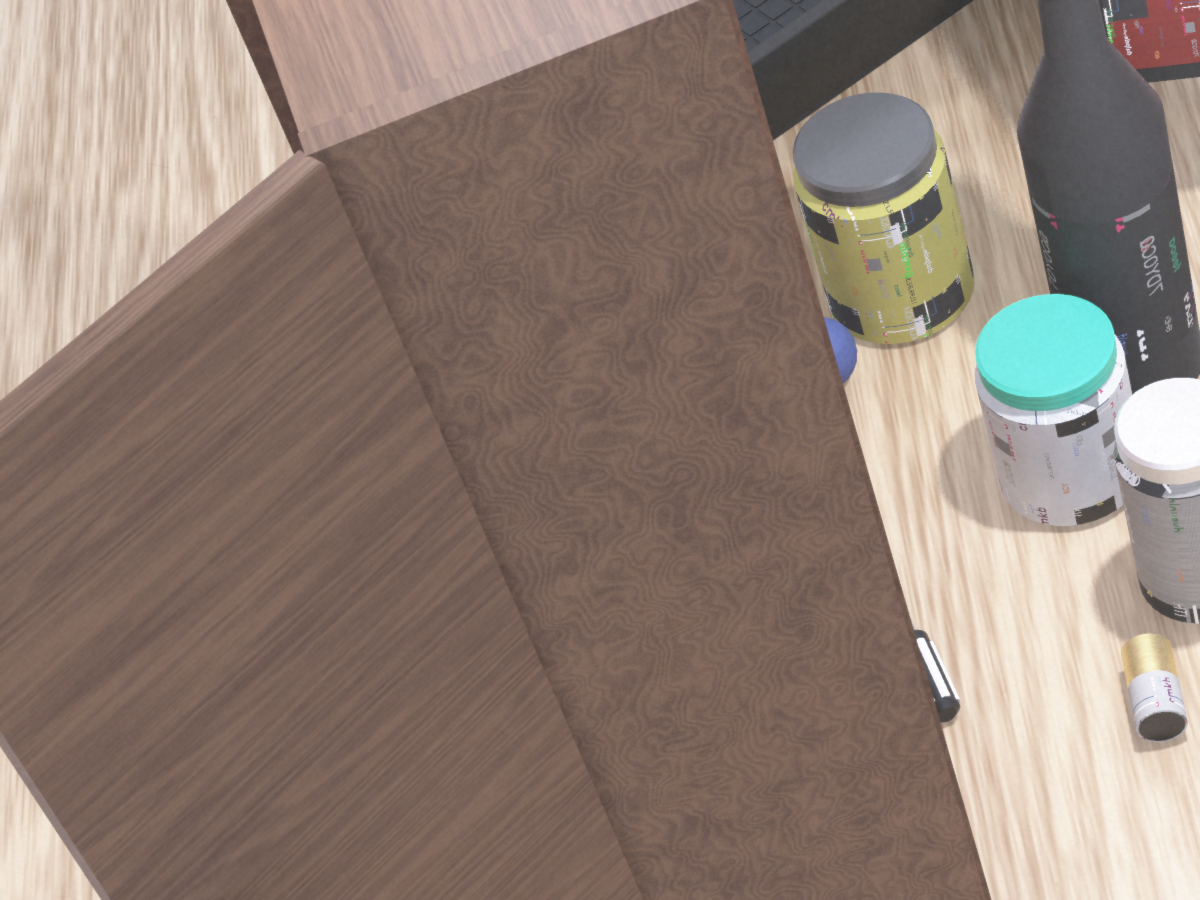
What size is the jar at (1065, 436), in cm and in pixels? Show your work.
Real span: about 12.5 cm
Edges: (1033, 297), (1085, 522)
Span in pixels = sqrt((1085 - 1033)^2 + (522 - 297)^2) = 231 px
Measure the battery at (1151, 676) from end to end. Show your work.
Real span: about 5.6 cm
Edges: (1143, 634), (1164, 740)
Span in pixels = sqrt((1164 - 1143)^2 + (740 - 634)^2) = 108 px
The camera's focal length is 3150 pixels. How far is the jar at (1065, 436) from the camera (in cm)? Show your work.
Distance from the camera = focal length * real span / span in pixels = 3150 * 12.5 / 231 = 170.5 cm
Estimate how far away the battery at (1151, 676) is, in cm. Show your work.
Distance from the camera = focal length * real span / span in pixels = 3150 * 5.6 / 108 = 163.3 cm
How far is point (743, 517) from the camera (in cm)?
128.2
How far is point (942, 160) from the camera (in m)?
1.75
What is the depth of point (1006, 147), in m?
1.90
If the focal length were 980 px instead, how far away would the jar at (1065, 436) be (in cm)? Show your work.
Distance from the camera = focal length * real span / span in pixels = 980 * 12.5 / 231 = 53.0 cm
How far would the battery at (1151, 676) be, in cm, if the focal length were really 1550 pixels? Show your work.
Distance from the camera = focal length * real span / span in pixels = 1550 * 5.6 / 108 = 80.4 cm
